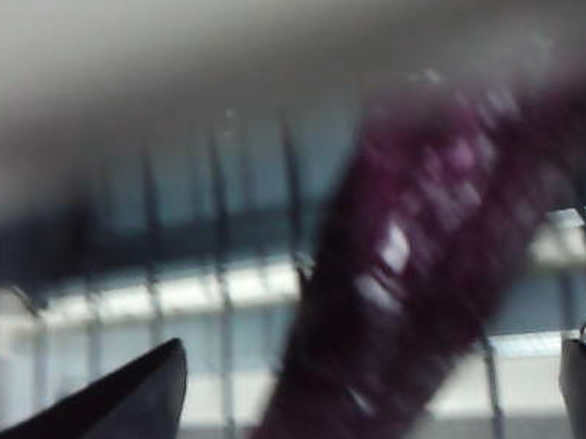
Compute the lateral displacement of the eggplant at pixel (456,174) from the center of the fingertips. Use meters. right 0.012
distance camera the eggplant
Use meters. 0.110
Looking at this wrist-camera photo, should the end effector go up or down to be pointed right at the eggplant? up
